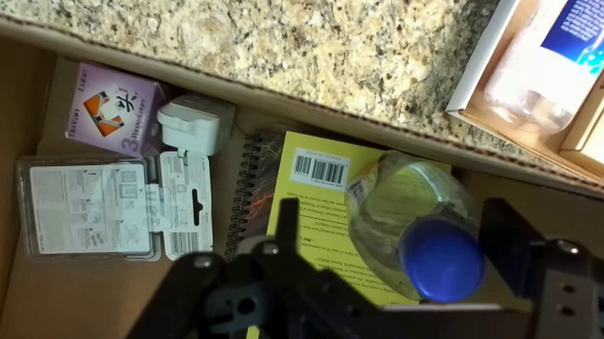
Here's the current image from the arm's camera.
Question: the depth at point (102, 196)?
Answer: The distance from the camera to point (102, 196) is 371 mm.

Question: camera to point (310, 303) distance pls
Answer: The estimated depth of point (310, 303) from the camera is 88 mm.

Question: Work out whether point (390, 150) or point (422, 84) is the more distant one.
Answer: Of point (390, 150) and point (422, 84), the camera is farther from point (422, 84).

